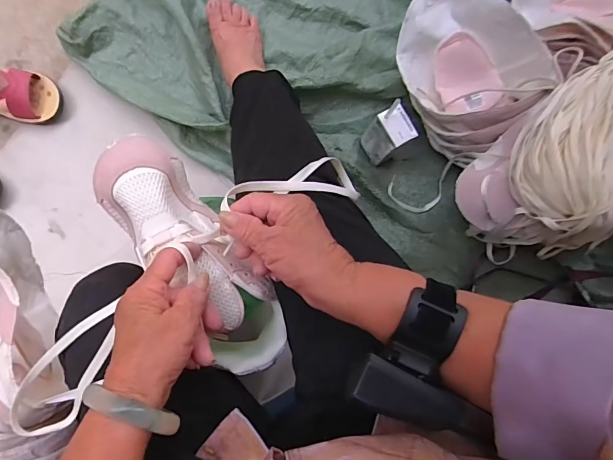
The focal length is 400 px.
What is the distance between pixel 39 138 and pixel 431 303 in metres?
0.72

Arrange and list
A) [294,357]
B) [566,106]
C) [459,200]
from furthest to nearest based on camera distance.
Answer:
1. [459,200]
2. [566,106]
3. [294,357]

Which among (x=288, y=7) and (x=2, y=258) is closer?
(x=2, y=258)

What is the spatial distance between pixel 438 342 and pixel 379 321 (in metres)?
0.04

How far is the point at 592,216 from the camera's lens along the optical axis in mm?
509

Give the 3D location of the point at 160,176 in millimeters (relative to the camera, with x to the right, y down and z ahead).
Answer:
(-126, -45, 337)

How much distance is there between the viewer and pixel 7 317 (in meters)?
0.34

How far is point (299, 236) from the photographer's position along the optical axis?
290mm

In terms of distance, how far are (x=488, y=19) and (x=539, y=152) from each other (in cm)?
20.7

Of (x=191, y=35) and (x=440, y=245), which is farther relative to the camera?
(x=440, y=245)

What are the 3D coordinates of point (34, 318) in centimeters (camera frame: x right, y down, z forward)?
(-34.0, 11.0, 47.5)

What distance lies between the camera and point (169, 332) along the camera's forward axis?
0.27 meters

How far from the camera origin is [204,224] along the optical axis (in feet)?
1.23

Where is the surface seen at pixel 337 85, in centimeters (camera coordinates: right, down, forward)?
(4.6, -23.1, 65.5)

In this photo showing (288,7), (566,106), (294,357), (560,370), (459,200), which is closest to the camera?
(560,370)

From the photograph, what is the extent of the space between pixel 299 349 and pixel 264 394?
290 millimetres

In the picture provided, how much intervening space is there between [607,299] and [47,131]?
3.445 feet

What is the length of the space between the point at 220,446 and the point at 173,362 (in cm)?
9.8

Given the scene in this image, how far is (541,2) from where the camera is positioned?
62.7 centimetres

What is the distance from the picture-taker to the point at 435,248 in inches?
29.14

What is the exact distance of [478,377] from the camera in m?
0.26

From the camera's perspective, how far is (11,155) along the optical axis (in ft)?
2.20

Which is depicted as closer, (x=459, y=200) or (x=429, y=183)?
(x=459, y=200)
